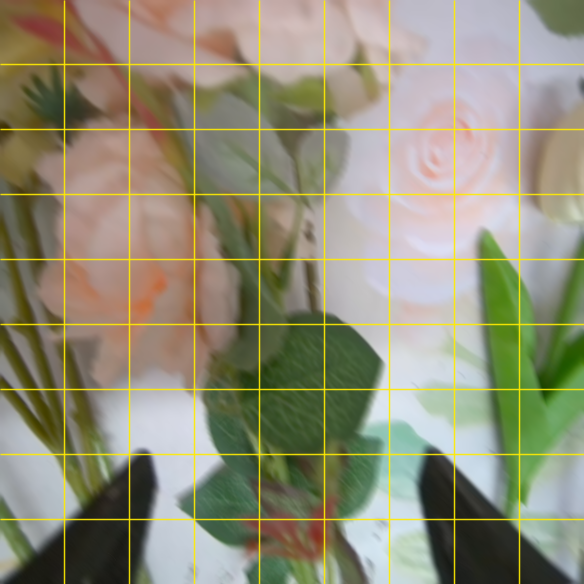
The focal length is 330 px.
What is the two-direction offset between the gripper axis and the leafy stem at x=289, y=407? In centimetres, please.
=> left: 0.1 and up: 3.0
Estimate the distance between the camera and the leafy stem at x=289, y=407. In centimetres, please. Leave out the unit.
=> 7.6
